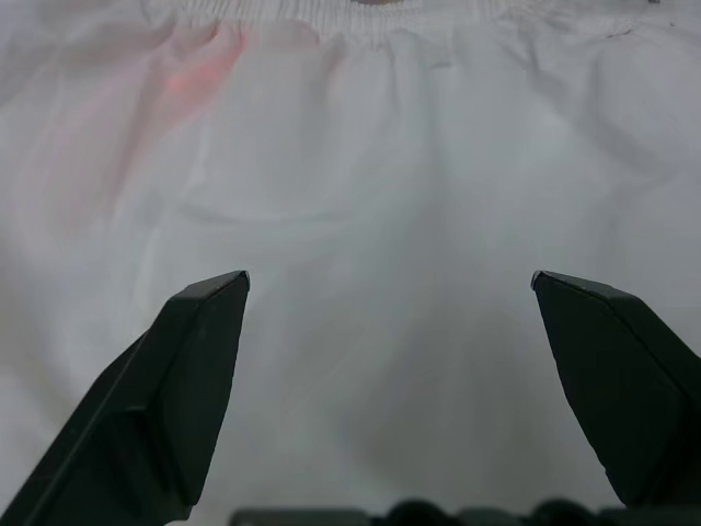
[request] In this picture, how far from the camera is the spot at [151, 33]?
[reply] 19.8 cm
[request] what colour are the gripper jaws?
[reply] The gripper jaws are black.
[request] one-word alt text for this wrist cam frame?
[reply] Fabric
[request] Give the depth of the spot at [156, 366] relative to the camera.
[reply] 6.3 cm
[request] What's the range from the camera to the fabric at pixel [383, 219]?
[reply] 14.5 cm
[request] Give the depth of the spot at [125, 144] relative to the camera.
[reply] 16.4 cm
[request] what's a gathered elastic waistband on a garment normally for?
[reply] It stretches to fit and holds the garment up around the waist.
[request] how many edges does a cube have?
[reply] A cube has 12 edges.
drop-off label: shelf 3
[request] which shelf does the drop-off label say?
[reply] It says shelf 3.
